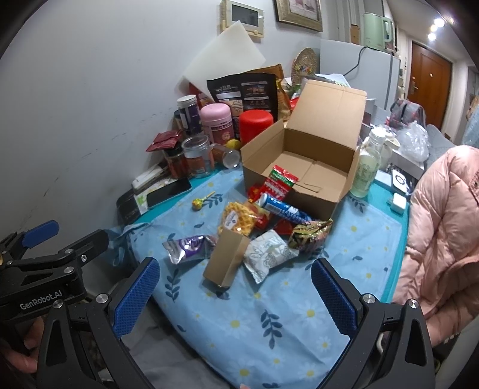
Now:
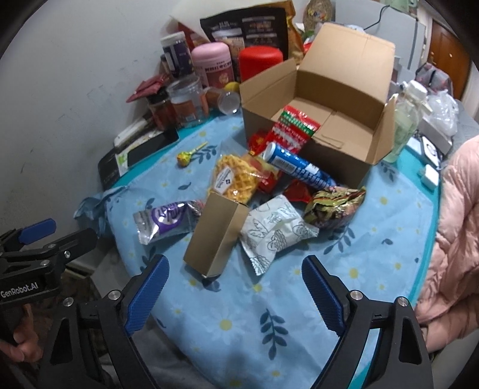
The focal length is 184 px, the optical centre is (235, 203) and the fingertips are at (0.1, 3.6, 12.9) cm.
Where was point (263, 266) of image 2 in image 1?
[260, 277]
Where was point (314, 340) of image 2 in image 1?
[303, 331]
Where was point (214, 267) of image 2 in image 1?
[226, 281]
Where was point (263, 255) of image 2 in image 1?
[261, 269]
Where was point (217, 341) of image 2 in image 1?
[229, 337]
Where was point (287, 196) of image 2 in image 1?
[276, 231]
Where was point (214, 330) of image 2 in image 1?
[226, 328]
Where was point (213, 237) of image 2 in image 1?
[225, 258]
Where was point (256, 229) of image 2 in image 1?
[255, 253]
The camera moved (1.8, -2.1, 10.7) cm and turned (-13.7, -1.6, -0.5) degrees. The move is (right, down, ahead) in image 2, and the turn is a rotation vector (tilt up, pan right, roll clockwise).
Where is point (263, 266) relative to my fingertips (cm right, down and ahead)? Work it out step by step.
Match in image 1: (260, 277)
Lens distortion: too large to triangulate
Depth ≈ 21.0 cm
Right of the camera ≈ 3.3 cm
Down from the camera ≈ 7.5 cm
Offset = (right, down, depth) - fingertips = (3.3, 7.5, 21.0) - (0.1, 3.6, 12.9) = (3.2, 3.9, 8.1) cm
Between the fingers? no
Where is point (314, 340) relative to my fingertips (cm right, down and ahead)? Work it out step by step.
Match in image 1: (303, 331)
Lens distortion: large, but it mostly cancels out here
With the camera's turn undone = (303, 331) rotated by (13.7, 1.6, 0.5) degrees = (299, 275)
Shift in y = 275 - 340 = -65 px
Pixels from centre = 275 - 203 = 72 px
Depth = (focal length * move down - pixels from centre * move ahead) / shift = (184 * (-2.1) - 72 * 10.7) / (-65) = (-386.4 - 770.4) / (-65) = -1156.8 / (-65) = 17.8 cm
Right of the camera ≈ 10.5 cm
Down from the camera ≈ 18.1 cm
Offset = (right, down, depth) - fingertips = (10.5, 18.1, 17.8) - (0.1, 3.6, 12.9) = (10.4, 14.5, 4.9) cm
Between the fingers? no
